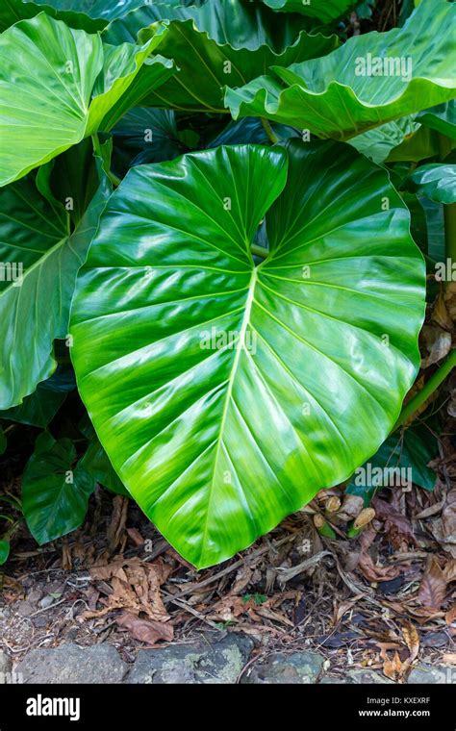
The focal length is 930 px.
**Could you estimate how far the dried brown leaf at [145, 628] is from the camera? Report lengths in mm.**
1646 mm

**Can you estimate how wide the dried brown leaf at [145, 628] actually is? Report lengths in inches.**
1.6 in

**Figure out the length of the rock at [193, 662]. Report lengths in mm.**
204 mm

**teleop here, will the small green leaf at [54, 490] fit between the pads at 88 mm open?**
No

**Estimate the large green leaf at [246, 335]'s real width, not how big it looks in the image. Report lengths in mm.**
609 mm

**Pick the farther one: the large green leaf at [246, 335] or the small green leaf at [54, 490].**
The small green leaf

